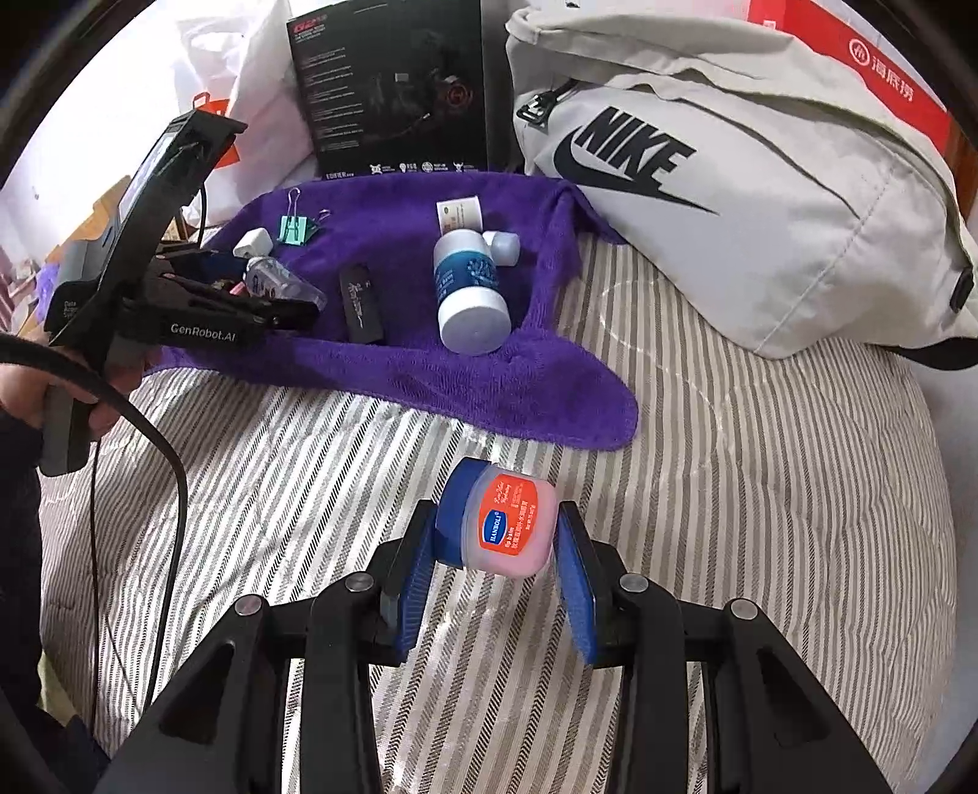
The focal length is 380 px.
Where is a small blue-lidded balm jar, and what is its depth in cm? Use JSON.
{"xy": [497, 517], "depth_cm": 10.8}
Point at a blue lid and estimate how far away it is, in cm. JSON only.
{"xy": [459, 484], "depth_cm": 11.4}
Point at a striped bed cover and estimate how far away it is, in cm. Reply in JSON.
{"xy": [793, 486], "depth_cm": 15.2}
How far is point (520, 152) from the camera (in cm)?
32.4
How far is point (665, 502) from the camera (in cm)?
15.4
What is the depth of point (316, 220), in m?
0.299
